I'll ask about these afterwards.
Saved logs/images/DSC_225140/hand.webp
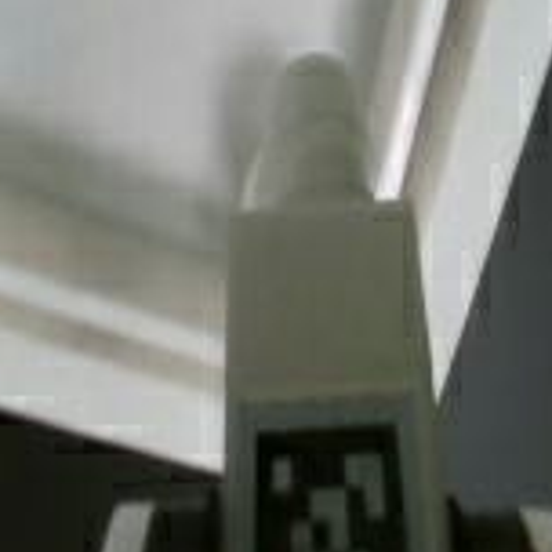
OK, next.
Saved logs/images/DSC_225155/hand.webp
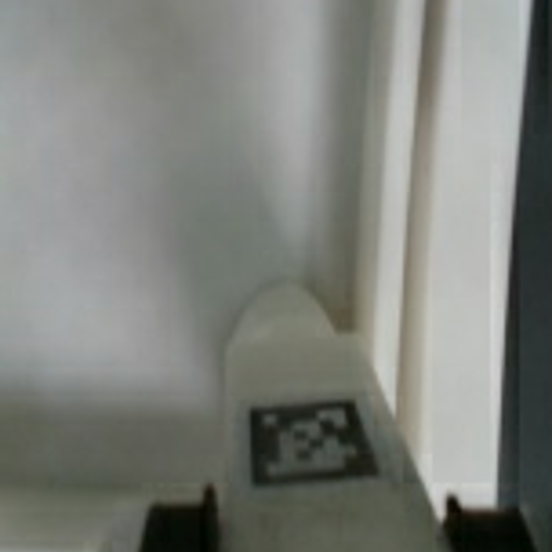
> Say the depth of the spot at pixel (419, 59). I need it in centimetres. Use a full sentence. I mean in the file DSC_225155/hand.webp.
The distance between the camera and the spot at pixel (419, 59) comes out to 14.5 centimeters.
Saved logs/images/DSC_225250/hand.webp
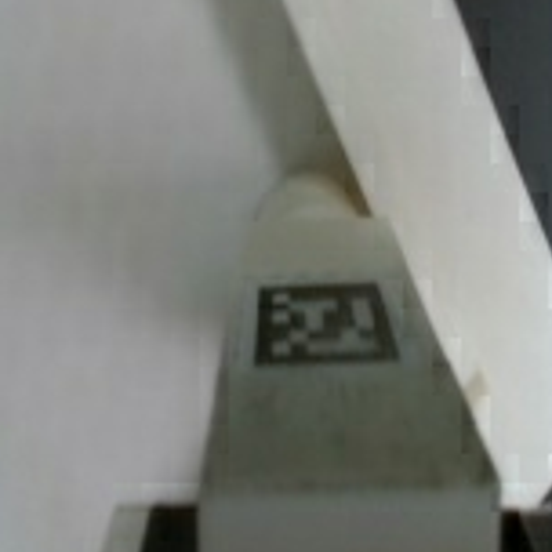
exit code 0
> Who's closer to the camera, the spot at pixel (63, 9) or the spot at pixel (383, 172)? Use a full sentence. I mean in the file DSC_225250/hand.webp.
Checking the spot at pixel (63, 9) against the spot at pixel (383, 172), the one with less depth is the spot at pixel (383, 172).
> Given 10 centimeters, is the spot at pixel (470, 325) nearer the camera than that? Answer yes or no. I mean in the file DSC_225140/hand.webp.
No
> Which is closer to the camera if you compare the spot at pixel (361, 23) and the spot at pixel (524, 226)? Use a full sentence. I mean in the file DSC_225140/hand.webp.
Between the spot at pixel (361, 23) and the spot at pixel (524, 226), the one that comes first in depth is the spot at pixel (361, 23).
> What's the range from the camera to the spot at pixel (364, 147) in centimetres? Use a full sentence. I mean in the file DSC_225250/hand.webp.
The range from the camera to the spot at pixel (364, 147) is 11.8 centimeters.
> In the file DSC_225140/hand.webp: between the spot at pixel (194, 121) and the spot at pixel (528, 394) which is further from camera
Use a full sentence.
Of the spot at pixel (194, 121) and the spot at pixel (528, 394), the one with the larger depth is the spot at pixel (528, 394).
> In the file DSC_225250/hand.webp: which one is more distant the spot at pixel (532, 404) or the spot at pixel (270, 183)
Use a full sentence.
Seen from the camera, of the spot at pixel (532, 404) and the spot at pixel (270, 183) the further one is the spot at pixel (270, 183).
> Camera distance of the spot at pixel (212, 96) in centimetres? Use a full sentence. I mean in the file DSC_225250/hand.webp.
Judging by eye, the spot at pixel (212, 96) is 14.4 centimeters from the camera.
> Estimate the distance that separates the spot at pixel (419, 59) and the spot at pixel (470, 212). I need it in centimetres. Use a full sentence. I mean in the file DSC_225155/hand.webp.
The distance of the spot at pixel (419, 59) from the spot at pixel (470, 212) is about 2.5 centimeters.
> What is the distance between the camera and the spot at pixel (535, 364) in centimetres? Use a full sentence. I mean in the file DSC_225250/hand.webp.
Along the camera's viewing axis, the spot at pixel (535, 364) is 12.2 centimeters out.
